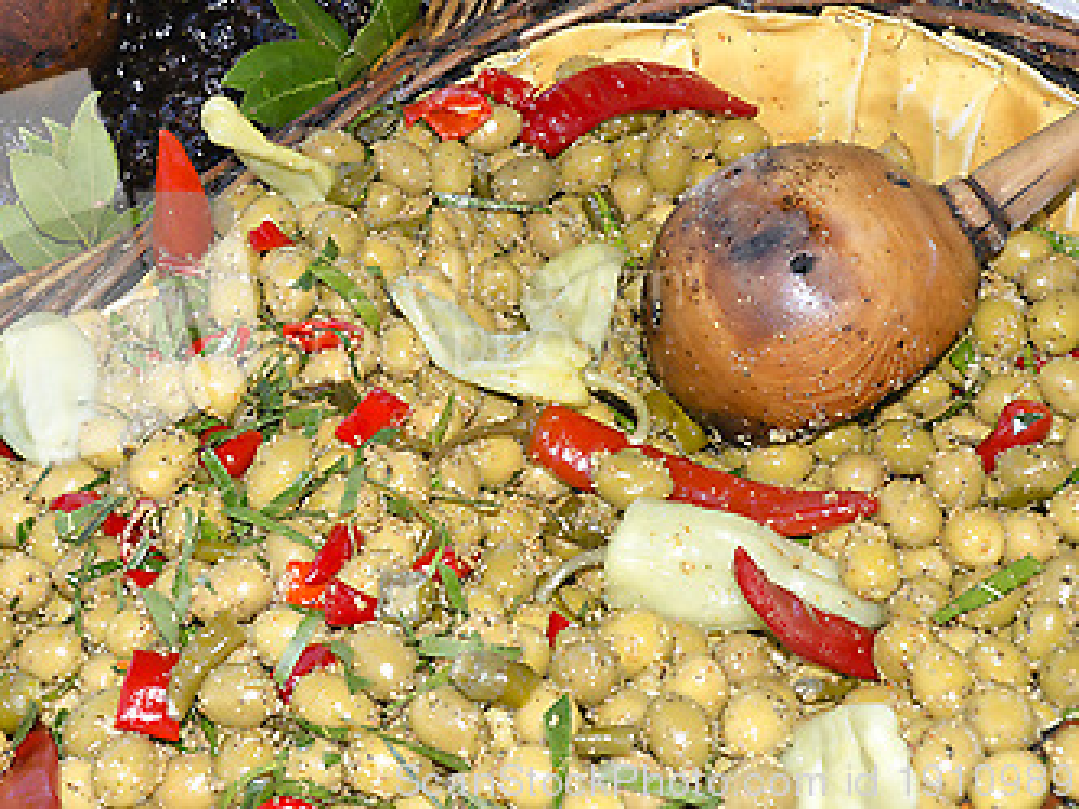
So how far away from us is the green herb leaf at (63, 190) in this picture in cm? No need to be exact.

82 centimeters.

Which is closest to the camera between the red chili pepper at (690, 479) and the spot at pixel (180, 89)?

The red chili pepper at (690, 479).

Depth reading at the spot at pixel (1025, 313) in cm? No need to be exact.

75 centimeters.

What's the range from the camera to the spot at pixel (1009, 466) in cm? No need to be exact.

71 centimeters.

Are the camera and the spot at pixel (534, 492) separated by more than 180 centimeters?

No.

